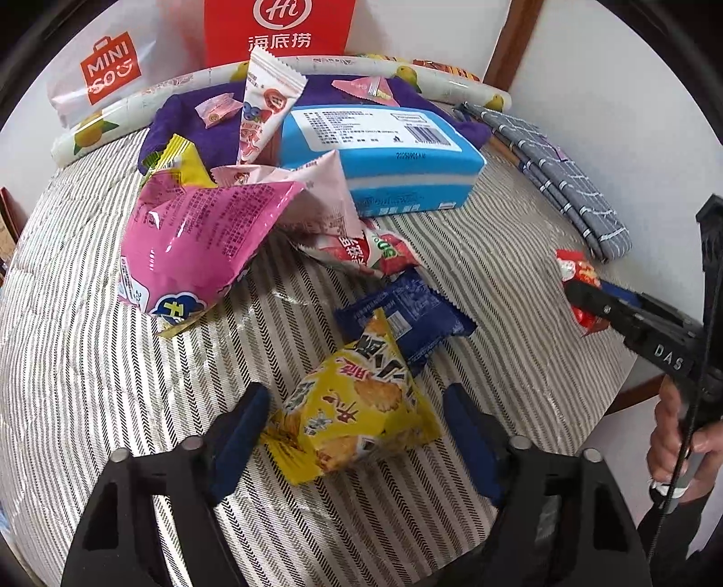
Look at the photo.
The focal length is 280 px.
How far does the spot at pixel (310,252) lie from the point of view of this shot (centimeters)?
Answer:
13.7 cm
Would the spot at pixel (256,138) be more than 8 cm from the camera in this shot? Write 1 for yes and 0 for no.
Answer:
1
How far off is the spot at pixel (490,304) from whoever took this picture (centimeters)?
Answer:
17.9 cm
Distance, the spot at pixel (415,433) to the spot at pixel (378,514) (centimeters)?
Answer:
5.0 cm
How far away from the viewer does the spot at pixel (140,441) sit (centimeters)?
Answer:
10.1 cm
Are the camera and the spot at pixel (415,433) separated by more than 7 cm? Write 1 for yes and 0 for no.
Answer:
1
